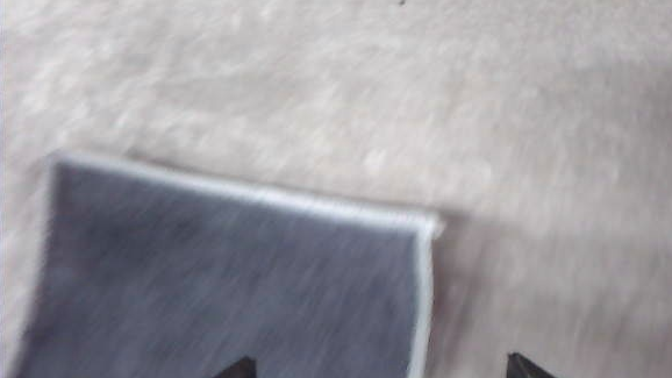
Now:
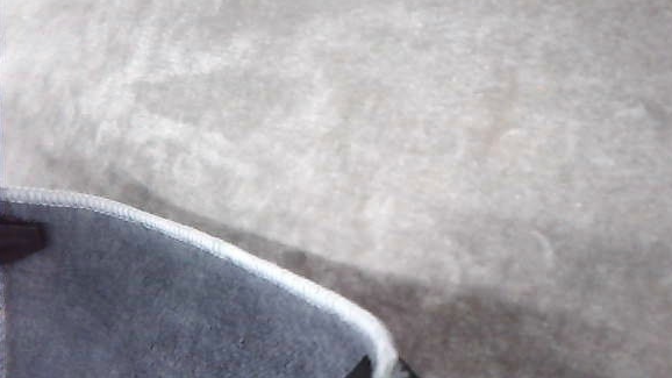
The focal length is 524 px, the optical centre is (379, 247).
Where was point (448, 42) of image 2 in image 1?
[419, 55]
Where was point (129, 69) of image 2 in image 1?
[149, 74]
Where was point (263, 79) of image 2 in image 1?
[279, 79]
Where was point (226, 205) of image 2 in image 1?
[251, 166]
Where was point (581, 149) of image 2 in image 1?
[504, 113]
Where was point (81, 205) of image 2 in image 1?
[121, 170]
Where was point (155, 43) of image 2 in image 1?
[175, 54]
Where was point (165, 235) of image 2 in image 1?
[200, 190]
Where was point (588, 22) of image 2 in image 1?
[505, 44]
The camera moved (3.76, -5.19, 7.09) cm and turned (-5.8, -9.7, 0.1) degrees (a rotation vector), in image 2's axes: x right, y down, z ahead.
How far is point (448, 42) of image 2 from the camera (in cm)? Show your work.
Match in image 1: (419, 55)
Lens distortion: small
Corrected for the turn = (419, 55) rotated by (5.8, 9.7, -0.1) degrees = (514, -15)
Parallax in x = 514 - 448 = 66 px
Pixels from centre = 514 - 379 = 135 px
Depth = (focal length * move right - pixels from centre * move ahead) / parallax = (524 * 3.76 - 135 * 7.09) / 66 = (1970.24 - 957.15) / 66 = 1013.09 / 66 = 15.3 cm
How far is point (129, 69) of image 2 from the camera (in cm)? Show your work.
Match in image 1: (149, 74)
Lens distortion: small
Corrected for the turn = (149, 74) rotated by (5.8, 9.7, -0.1) degrees = (242, 25)
Parallax in x = 242 - 129 = 113 px
Pixels from centre = 242 - 379 = -137 px
Depth = (focal length * move right - pixels from centre * move ahead) / parallax = (524 * 3.76 - (-137) * 7.09) / 113 = (1970.24 - (-971.33)) / 113 = 2941.57 / 113 = 26.0 cm
